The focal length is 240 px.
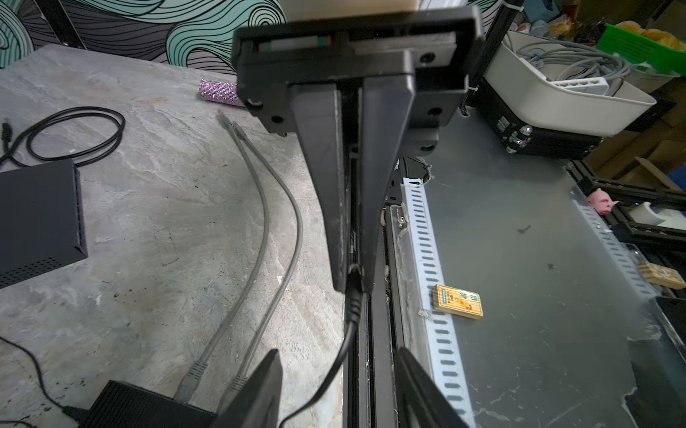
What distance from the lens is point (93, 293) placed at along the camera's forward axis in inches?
10.92

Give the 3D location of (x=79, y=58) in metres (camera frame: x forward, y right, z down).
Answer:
(0.545, -0.585, -0.345)

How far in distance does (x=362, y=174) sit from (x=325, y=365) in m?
0.25

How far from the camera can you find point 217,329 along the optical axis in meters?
0.28

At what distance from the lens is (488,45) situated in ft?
1.87

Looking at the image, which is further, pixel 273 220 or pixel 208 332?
pixel 273 220

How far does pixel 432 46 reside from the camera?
0.09m

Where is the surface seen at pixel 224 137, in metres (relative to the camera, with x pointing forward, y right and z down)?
(0.462, -0.218, -0.149)

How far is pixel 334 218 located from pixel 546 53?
2.864ft

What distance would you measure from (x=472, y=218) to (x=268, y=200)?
35.7 cm

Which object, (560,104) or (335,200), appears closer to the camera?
(335,200)

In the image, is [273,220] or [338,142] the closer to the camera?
[338,142]

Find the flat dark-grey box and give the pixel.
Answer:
(36,218)

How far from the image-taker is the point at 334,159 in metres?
0.09

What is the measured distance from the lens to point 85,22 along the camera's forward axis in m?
0.59

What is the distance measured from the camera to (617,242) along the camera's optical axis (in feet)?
1.49

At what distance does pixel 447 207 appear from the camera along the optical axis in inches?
17.22

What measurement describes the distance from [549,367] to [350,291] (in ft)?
1.18
